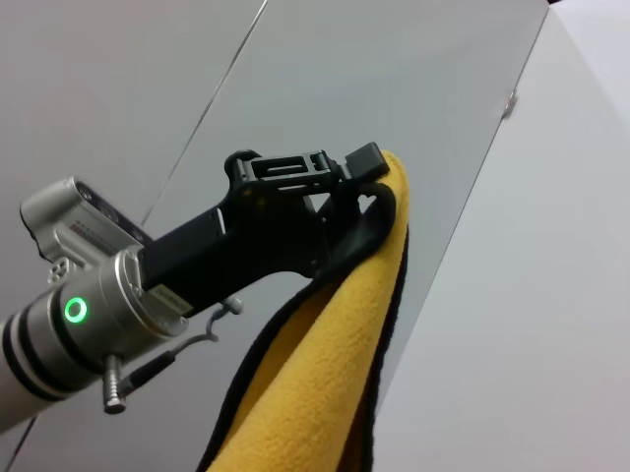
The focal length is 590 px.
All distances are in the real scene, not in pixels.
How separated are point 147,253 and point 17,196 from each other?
1.132 ft

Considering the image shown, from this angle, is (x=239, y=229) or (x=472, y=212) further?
(x=472, y=212)

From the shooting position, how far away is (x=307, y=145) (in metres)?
0.734

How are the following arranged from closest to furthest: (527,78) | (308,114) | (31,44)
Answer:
(31,44), (308,114), (527,78)

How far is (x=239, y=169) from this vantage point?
27.9 cm

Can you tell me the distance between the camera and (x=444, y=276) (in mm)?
824

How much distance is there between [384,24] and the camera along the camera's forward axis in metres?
0.793

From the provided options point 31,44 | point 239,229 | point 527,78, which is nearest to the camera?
point 239,229

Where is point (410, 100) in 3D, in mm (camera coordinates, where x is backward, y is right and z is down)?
(-817, 122, -187)

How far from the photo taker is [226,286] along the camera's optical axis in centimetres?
31.8

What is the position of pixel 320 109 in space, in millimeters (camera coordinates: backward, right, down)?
(-742, -2, -159)

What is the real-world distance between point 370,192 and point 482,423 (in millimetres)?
464

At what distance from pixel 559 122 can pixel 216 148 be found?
46.8cm

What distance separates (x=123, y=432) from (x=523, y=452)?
1.349ft

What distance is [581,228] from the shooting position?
0.691 m

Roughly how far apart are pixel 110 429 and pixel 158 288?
39.5 cm

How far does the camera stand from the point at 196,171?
0.664m

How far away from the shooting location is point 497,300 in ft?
2.386

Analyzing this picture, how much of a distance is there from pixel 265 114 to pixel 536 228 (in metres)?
0.361

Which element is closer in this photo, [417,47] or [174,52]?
[174,52]

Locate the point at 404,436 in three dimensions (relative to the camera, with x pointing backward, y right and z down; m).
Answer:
(-0.729, 0.100, 0.242)

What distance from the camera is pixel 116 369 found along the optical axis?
0.301 meters

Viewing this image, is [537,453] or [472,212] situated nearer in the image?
[537,453]
